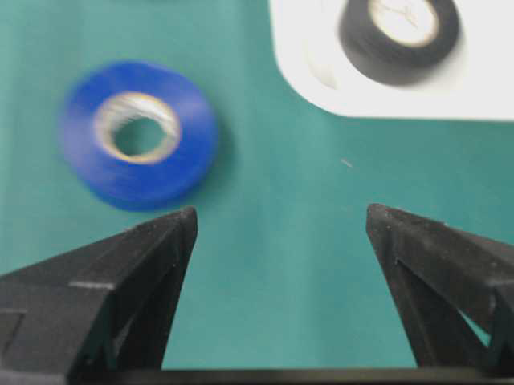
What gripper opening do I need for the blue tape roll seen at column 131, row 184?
73 mm
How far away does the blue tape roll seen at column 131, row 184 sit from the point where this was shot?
246 mm
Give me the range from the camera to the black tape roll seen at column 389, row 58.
285 mm
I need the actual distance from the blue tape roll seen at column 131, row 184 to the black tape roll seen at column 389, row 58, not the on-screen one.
155 mm
